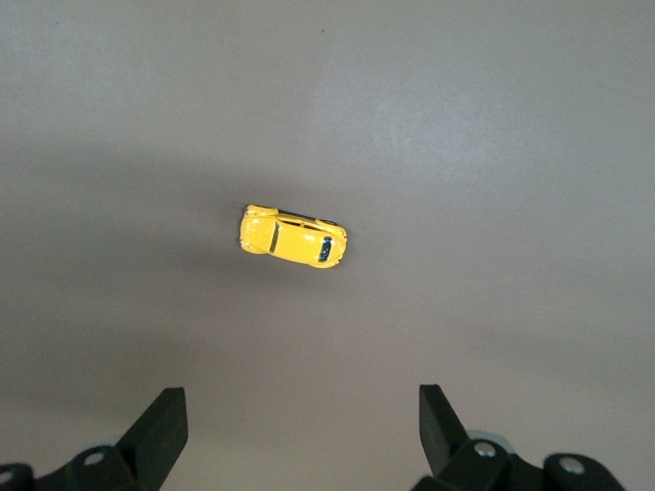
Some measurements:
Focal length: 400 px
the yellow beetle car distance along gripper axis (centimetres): 21.1
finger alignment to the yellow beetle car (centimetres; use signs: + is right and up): -3.1, 4.7
